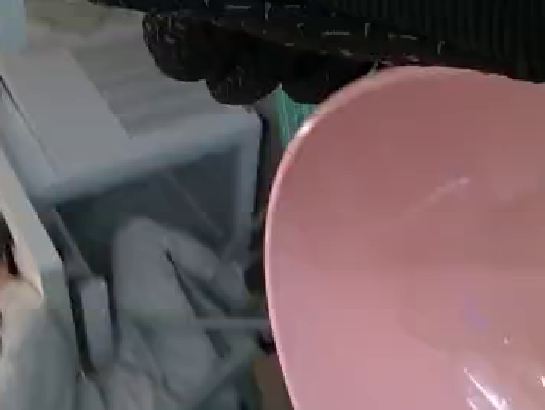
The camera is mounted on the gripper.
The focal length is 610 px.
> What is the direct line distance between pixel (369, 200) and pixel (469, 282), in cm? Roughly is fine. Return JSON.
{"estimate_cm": 4}
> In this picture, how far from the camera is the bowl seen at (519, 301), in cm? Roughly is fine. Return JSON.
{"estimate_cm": 16}
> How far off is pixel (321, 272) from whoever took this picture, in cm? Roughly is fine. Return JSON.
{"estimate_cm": 16}
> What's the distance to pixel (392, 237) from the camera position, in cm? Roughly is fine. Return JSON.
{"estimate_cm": 15}
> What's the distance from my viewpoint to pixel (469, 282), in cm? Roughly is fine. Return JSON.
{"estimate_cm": 16}
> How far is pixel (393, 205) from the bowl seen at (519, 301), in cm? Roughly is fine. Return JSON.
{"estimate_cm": 4}
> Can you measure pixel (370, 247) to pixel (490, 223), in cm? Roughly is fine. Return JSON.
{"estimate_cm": 3}
